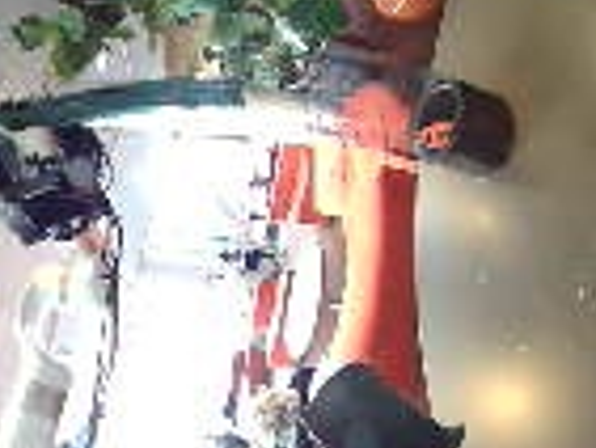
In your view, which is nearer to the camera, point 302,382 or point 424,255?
point 424,255

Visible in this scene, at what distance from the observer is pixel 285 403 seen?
1127mm

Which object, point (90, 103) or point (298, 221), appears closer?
point (90, 103)

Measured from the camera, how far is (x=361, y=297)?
3.459 feet

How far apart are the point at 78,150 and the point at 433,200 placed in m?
0.540

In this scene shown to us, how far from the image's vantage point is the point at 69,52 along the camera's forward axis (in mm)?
1168

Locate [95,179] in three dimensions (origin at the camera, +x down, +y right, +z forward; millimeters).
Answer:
(-70, -250, 359)

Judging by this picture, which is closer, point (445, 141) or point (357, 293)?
point (445, 141)

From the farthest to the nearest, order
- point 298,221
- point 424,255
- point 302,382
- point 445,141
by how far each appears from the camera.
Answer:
1. point 298,221
2. point 302,382
3. point 424,255
4. point 445,141

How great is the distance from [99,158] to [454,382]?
551mm

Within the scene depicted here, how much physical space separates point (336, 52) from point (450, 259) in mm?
326

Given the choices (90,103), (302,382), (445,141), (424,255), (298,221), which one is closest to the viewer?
(90,103)

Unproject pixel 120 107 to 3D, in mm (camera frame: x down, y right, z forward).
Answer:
(-122, -160, 278)

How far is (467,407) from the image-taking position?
36.3cm

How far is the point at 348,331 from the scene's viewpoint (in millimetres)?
1095

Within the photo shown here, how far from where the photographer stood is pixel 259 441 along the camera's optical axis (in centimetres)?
105.8

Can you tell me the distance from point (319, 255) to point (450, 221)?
158.8 centimetres

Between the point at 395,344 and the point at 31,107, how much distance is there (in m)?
1.041

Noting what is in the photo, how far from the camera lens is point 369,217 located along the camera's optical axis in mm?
1125

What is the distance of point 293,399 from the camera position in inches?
42.53

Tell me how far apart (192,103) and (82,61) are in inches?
56.32

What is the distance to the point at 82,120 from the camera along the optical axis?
0.896ft

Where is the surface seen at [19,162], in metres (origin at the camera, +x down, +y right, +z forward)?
(-0.079, -0.261, 0.240)
